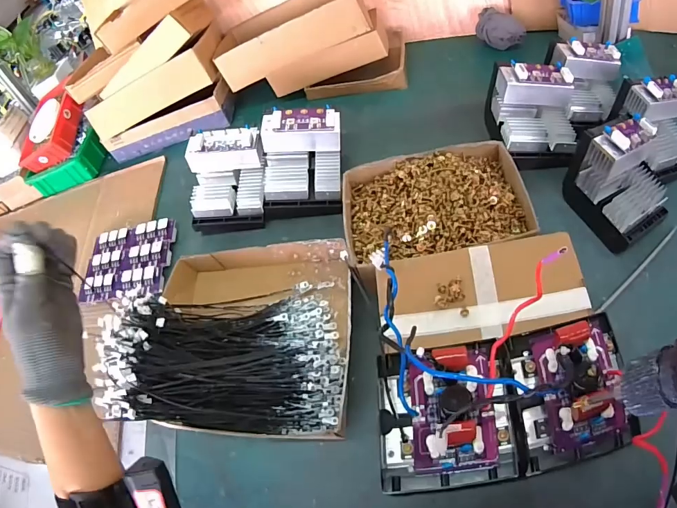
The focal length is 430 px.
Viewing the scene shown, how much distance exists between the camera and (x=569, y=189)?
18.77 inches

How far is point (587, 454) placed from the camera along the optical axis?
10.34 inches

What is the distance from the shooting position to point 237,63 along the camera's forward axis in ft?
2.043

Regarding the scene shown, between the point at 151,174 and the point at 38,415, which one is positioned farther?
the point at 151,174

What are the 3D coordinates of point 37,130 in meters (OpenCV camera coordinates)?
(-0.644, -0.262, 0.723)

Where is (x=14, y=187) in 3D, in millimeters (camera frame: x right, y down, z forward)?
(-719, -142, 741)

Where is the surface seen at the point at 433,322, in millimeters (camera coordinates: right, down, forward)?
(90, 64, 394)

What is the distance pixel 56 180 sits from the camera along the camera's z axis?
28.75 inches

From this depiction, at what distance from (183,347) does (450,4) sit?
0.737 m

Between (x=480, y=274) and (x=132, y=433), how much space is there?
452mm

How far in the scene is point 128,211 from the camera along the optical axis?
66.4cm

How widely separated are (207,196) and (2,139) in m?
0.574

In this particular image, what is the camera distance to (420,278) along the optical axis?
0.419m

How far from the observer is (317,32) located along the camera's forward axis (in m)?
0.599

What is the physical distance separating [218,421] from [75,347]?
187 millimetres

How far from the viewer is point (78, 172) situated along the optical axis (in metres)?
0.718

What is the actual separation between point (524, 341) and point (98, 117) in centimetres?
76.3

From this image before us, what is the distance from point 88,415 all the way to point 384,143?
0.512 metres

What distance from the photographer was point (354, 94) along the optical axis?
2.256 ft
